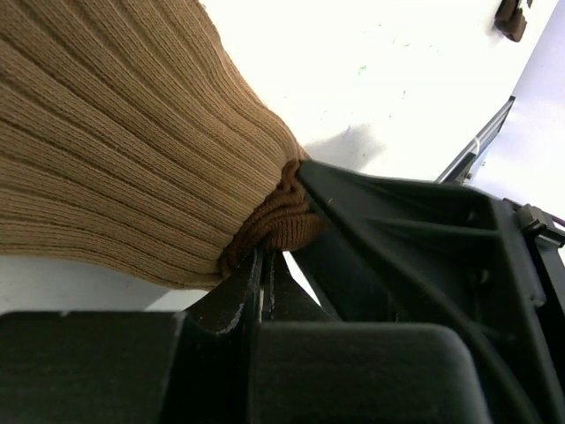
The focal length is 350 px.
Is the ribbed tan sock sitting left or right of the fingertips?
left
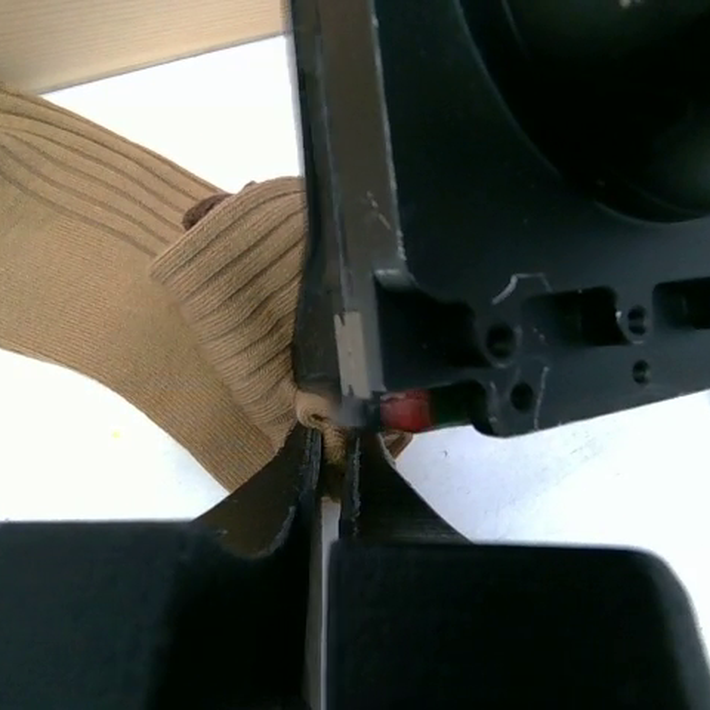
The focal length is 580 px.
Is the partly tan sock at x=34, y=218 sitting left or right of the fingertips?
left
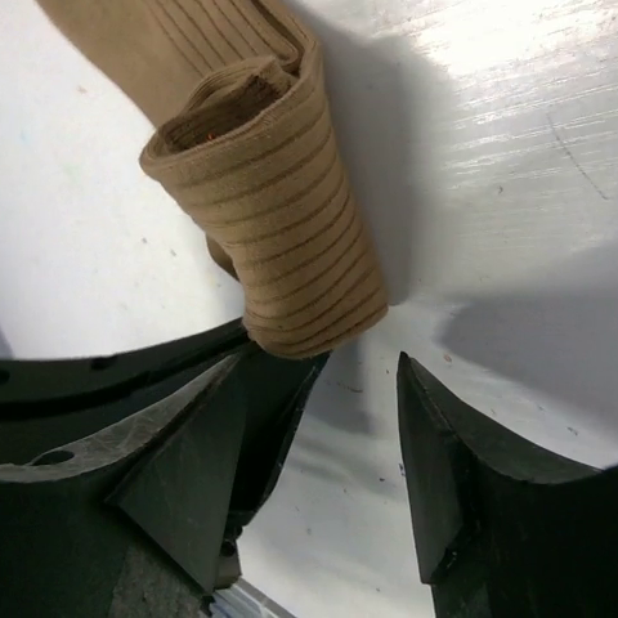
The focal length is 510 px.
Is the tan sock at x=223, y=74 sitting left or right of the fingertips?
left
